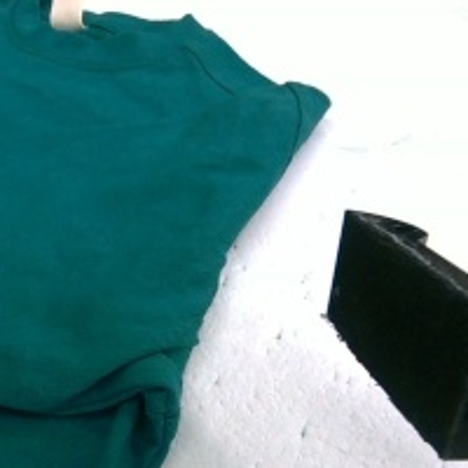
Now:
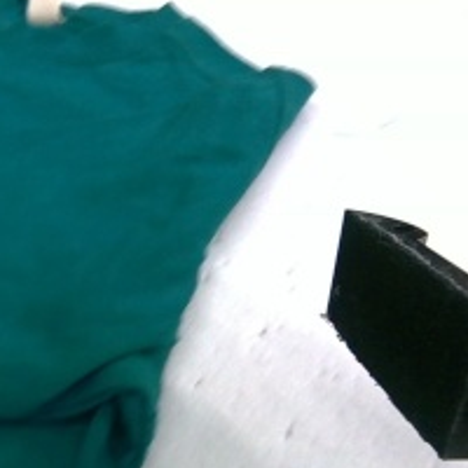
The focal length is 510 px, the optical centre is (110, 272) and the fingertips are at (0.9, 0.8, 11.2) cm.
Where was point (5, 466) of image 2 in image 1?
[29, 459]
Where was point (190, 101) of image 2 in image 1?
[210, 111]
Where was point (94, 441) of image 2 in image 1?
[118, 435]
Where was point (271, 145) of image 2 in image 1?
[289, 157]
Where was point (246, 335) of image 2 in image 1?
[263, 338]
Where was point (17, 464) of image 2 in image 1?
[41, 457]
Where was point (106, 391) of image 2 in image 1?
[131, 388]
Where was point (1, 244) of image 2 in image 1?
[25, 242]
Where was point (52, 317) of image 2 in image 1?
[78, 314]
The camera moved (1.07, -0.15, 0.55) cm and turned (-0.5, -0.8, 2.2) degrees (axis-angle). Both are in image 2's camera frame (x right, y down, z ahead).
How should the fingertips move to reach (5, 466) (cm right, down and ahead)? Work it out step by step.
Match in image 1: (29, 459)
Lens distortion: small
Without the rotation = (29, 459) rotated by (0.5, 0.8, -2.2) degrees = (44, 456)
Parallax in x = 44 - 5 = 39 px
Pixels from centre = 44 - 110 = -66 px
Depth = (focal length * move right - pixels from centre * move ahead) / parallax = (510 * 1.07 - (-66) * 0.55) / 39 = (545.7 - (-36.3)) / 39 = 582 / 39 = 14.9 cm
Right of the camera = (x - centre x) * depth / focal length = (5 - 110) * 14.9 / 510 = -3.1 cm
Down from the camera = (y - centre y) * depth / focal length = (466 - 272) * 14.9 / 510 = 5.7 cm
Offset = (right, down, depth) - fingertips = (-3.1, 5.7, 14.9) - (0.9, 0.8, 11.2) = (-4.0, 4.9, 3.7) cm
Would the fingertips close on that exact spot? no
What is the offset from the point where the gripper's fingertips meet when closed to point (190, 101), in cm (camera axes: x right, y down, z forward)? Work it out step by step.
Match in image 1: (210, 111)
Lens distortion: small
Without the rotation = (210, 111) rotated by (0.5, 0.8, -2.2) degrees = (211, 102)
Parallax in x = 211 - 190 = 21 px
Pixels from centre = 211 - 110 = 101 px
Depth = (focal length * move right - pixels from centre * move ahead) / parallax = (510 * 1.07 - 101 * 0.55) / 21 = (545.7 - 55.55) / 21 = 490.15 / 21 = 23.3 cm
Right of the camera = (x - centre x) * depth / focal length = (190 - 110) * 23.3 / 510 = 3.7 cm
Down from the camera = (y - centre y) * depth / focal length = (101 - 272) * 23.3 / 510 = -7.8 cm
Offset = (right, down, depth) - fingertips = (3.7, -7.8, 23.3) - (0.9, 0.8, 11.2) = (2.8, -8.6, 12.1) cm
Would the fingertips close on that exact spot? no
